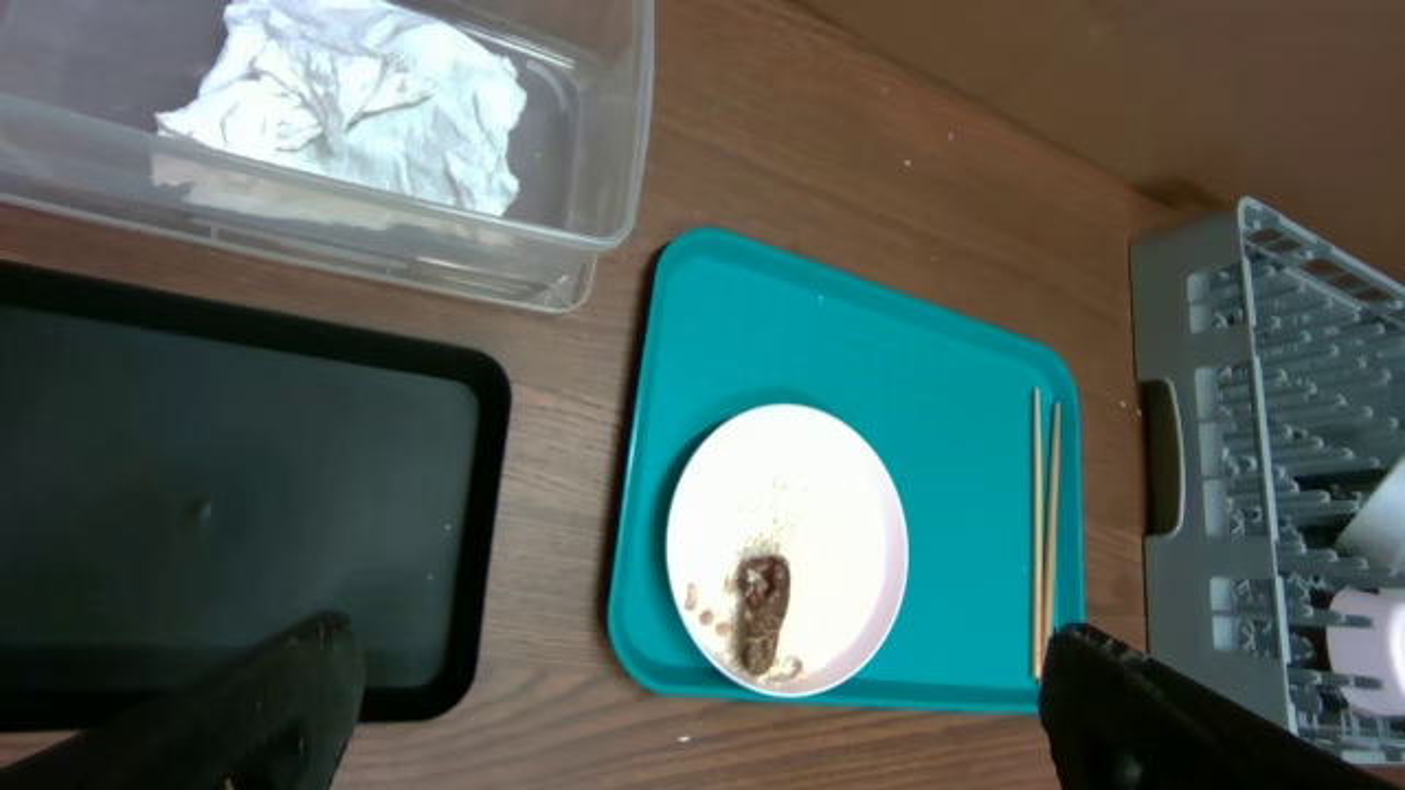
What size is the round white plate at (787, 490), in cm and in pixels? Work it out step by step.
Real size: about 18.4 cm
Edges: (771, 407), (803, 693)
Size in pixels = sqrt((803 - 771)^2 + (693 - 407)^2) = 288 px
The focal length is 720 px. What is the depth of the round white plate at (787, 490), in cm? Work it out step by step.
Distance from the camera = focal length * real size / size in pixels = 720 * 18.4 / 288 = 46.0 cm
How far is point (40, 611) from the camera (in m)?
0.31
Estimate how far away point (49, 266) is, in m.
0.33
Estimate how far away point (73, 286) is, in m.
0.33
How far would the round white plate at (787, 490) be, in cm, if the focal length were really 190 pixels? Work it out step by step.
Distance from the camera = focal length * real size / size in pixels = 190 * 18.4 / 288 = 12.1 cm
